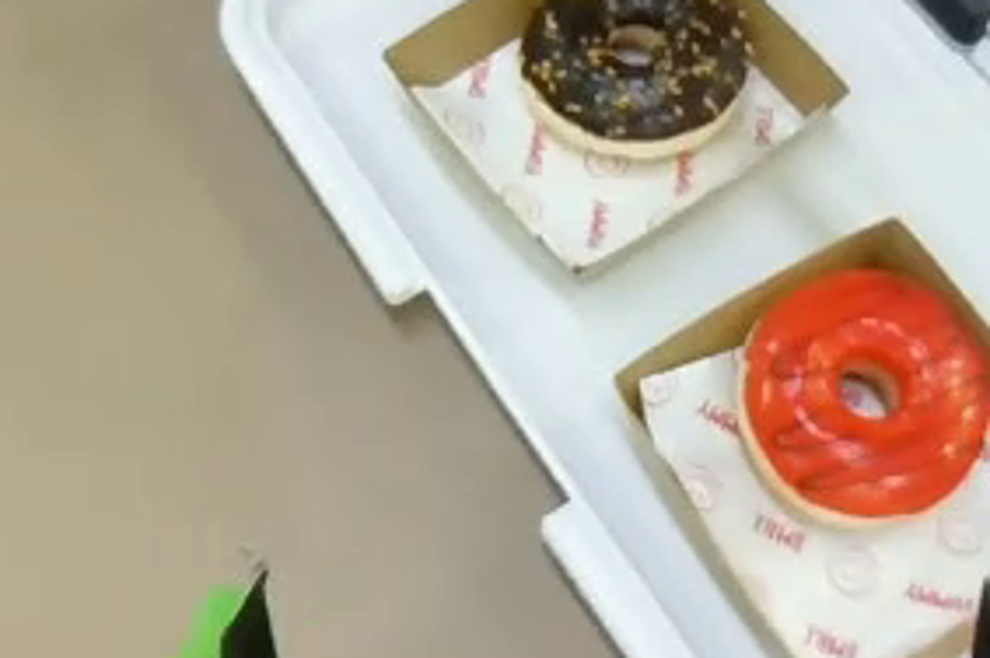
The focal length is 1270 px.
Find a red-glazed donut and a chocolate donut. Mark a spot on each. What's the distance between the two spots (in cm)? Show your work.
Red-glazed donut: pixel (872, 330), depth ≈ 43.9 cm
Chocolate donut: pixel (634, 50), depth ≈ 51.0 cm
Offset across the image ≈ 13.7 cm
Depth offset = 51.0 - 43.9 = 7.1 cm
Total distance = sqrt(offset across the image^2 + depth offset^2) = sqrt(13.7^2 + 7.1^2) = 15.4 cm
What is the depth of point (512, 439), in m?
0.463
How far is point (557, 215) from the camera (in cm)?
49.3
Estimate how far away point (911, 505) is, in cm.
42.2
